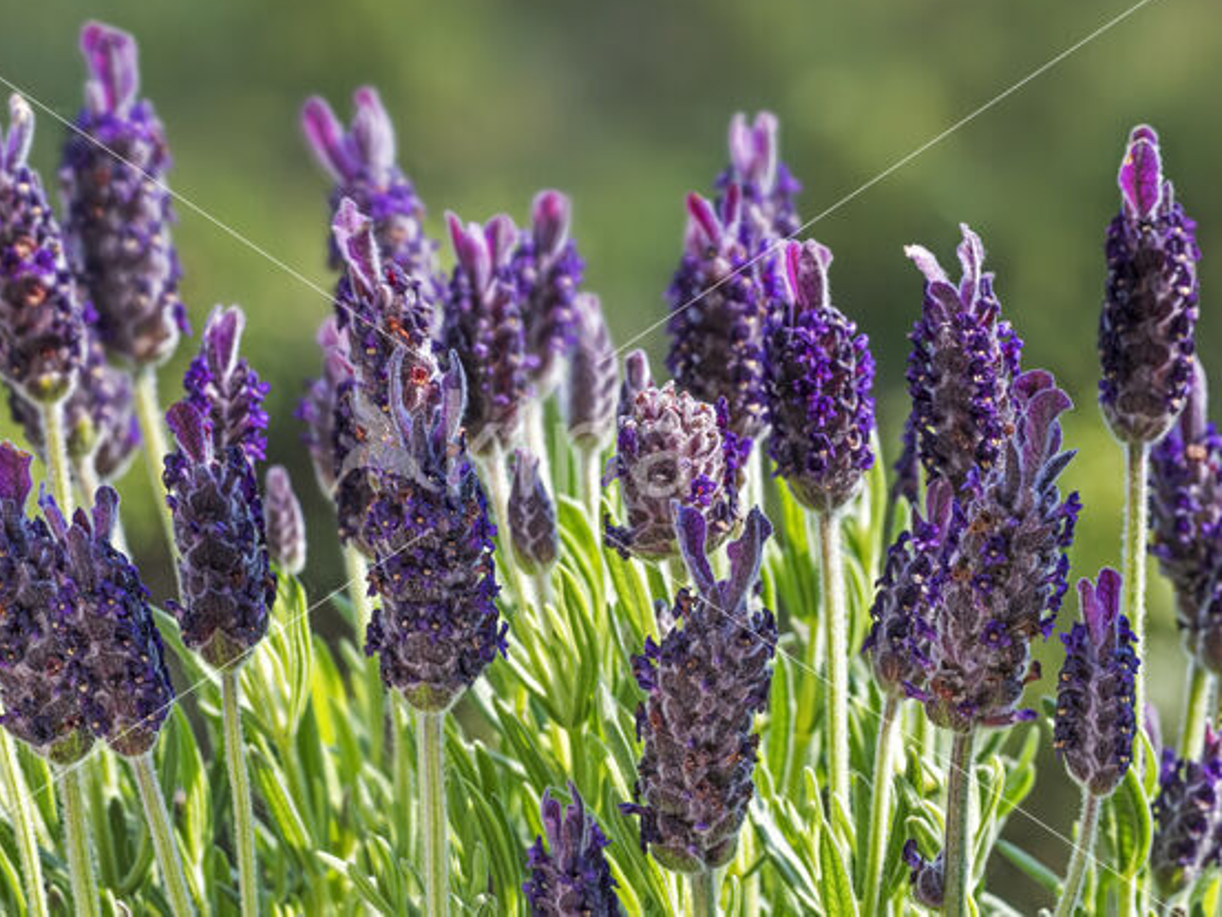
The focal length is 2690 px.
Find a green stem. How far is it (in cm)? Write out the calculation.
Position in the image: (836, 655)
Opposite edges: (829, 513), (845, 809)
Apparent size = √((845 - 829)² + (809 - 513)²) = 296 px
Actual size ≈ 3.9 cm
Depth = focal length · actual size / apparent size = 2690 · 3.9 / 296 = 35.4 cm
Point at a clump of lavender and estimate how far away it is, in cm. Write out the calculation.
Position in the image: (703, 705)
Opposite edges: (681, 869), (752, 511)
Apparent size = √((752 - 681)² + (869 - 511)²) = 365 px
Actual size ≈ 4.1 cm
Depth = focal length · actual size / apparent size = 2690 · 4.1 / 365 = 30.2 cm
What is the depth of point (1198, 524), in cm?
37.1
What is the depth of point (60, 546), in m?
0.31
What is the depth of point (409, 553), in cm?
31.3
